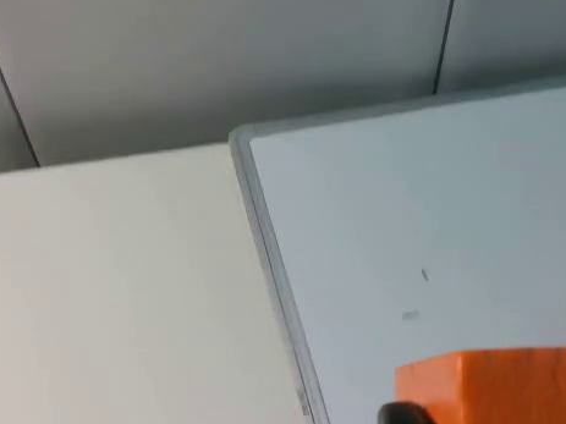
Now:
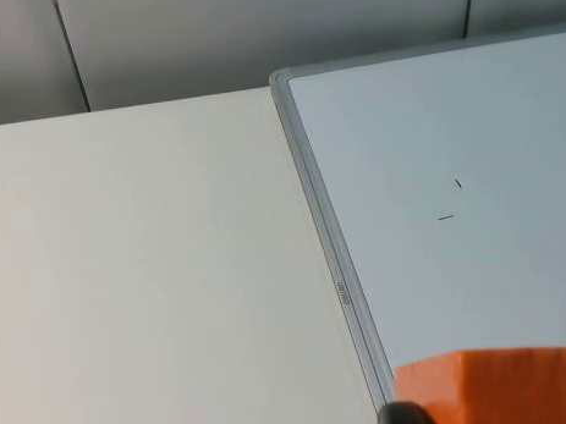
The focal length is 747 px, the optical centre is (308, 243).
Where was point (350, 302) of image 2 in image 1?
[309, 414]
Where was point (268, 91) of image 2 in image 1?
[227, 149]
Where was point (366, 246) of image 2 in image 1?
[328, 348]
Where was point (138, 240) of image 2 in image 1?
[86, 335]
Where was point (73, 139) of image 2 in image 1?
[17, 207]
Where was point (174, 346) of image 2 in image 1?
out of view
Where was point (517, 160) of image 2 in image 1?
[487, 246]
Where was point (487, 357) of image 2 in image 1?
on the gripper
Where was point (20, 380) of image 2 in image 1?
out of view
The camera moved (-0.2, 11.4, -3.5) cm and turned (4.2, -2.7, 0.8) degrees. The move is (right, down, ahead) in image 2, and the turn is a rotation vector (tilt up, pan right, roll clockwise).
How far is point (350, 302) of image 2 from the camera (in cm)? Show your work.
In image 1: (309, 414)
Lens distortion: small
Corrected for the turn = (309, 414) rotated by (-4.2, 2.7, -0.8) degrees = (347, 473)
Shift in y = 473 - 302 = 171 px
Pixels from centre = 473 - 243 = 230 px
Depth = (focal length * move down - pixels from centre * move ahead) / shift = (747 * 11.4 - 230 * (-3.5)) / 171 = (8515.8 - (-805)) / 171 = 9320.8 / 171 = 54.5 cm
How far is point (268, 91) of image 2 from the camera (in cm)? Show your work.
In image 1: (227, 149)
Lens distortion: small
Corrected for the turn = (227, 149) rotated by (-4.2, 2.7, -0.8) degrees = (262, 205)
Shift in y = 205 - 91 = 114 px
Pixels from centre = 205 - 243 = -38 px
Depth = (focal length * move down - pixels from centre * move ahead) / shift = (747 * 11.4 - (-38) * (-3.5)) / 114 = (8515.8 - 133) / 114 = 8382.8 / 114 = 73.5 cm
